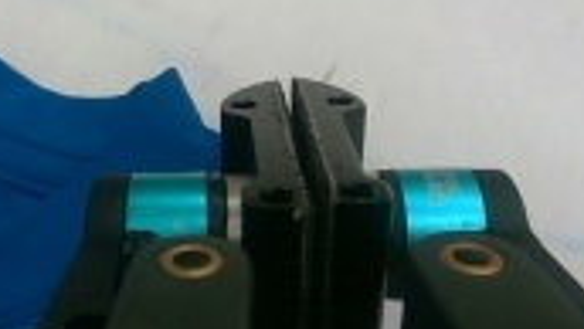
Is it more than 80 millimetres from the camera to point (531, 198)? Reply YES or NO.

YES

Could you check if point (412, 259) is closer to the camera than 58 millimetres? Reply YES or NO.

NO

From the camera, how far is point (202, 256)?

Point (202, 256) sits 74 millimetres from the camera.

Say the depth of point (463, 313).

Relative to the camera, point (463, 313) sits at a depth of 67 millimetres.

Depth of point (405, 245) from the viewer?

Point (405, 245) sits 88 millimetres from the camera.

